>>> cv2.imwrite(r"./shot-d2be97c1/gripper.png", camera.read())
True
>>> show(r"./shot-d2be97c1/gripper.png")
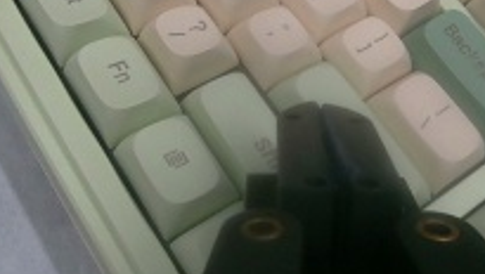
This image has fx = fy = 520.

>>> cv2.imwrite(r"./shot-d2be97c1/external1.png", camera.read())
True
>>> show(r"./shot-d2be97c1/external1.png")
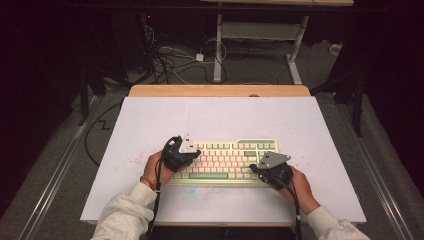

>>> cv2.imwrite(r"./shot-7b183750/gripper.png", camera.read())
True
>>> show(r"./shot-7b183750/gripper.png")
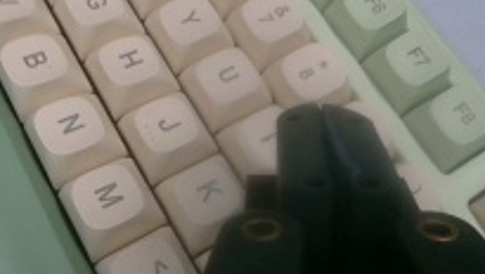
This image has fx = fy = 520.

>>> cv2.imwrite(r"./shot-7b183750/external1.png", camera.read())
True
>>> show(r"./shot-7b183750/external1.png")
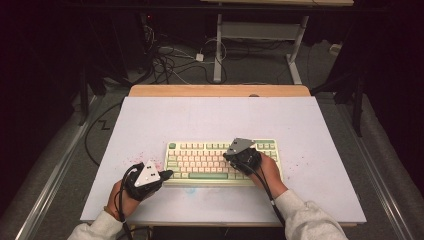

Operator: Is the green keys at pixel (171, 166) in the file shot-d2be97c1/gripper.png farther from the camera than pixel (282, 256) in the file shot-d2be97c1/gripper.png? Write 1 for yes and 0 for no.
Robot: 1
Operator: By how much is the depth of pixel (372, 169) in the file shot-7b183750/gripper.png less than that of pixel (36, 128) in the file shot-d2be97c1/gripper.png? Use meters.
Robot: 0.029
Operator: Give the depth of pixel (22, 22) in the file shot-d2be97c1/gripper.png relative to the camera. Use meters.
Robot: 0.122
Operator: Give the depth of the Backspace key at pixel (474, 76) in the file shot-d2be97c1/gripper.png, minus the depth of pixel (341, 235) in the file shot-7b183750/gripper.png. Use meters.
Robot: 0.040
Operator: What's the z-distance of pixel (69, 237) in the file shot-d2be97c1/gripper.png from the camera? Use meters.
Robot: 0.123
